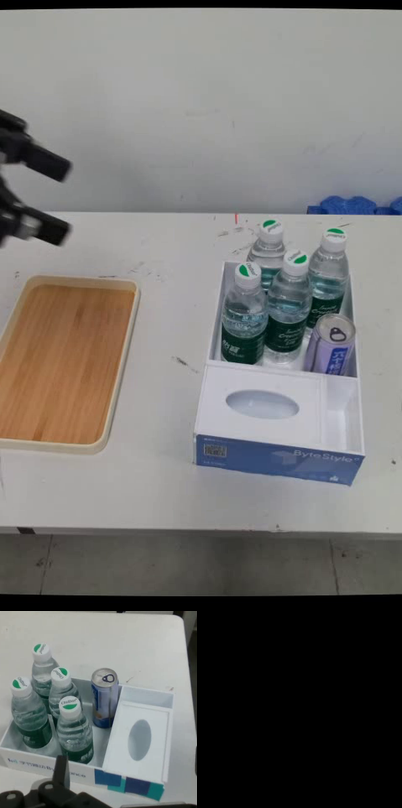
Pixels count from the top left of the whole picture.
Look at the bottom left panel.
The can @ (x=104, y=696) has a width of 4.8 cm.
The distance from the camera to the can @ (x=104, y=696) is 53.0 cm.
